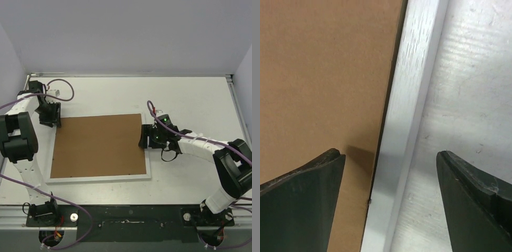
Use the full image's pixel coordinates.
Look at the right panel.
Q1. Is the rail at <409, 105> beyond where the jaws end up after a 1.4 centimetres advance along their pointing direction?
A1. yes

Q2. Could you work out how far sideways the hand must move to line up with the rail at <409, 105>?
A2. right by 1.3 centimetres

